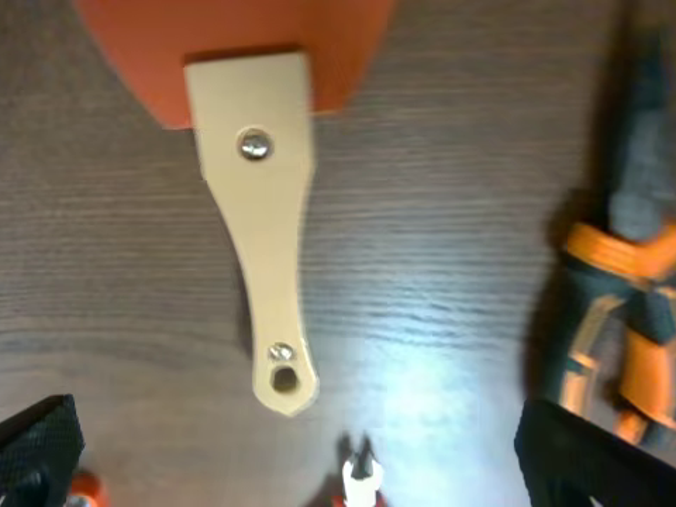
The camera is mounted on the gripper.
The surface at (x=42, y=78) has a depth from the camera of 5 in.
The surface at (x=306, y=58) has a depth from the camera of 5 in.
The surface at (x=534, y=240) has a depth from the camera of 7 in.
